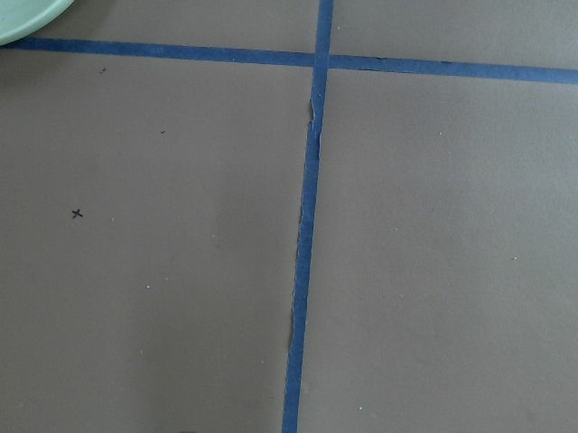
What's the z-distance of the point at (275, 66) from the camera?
Approx. 30.5 centimetres
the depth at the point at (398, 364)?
Approx. 28.8 centimetres
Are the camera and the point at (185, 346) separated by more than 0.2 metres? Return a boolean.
True
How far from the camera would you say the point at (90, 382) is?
Approx. 29.6 centimetres
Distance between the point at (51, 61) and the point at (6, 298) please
Approx. 17.8 centimetres
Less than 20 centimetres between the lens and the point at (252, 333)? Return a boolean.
False
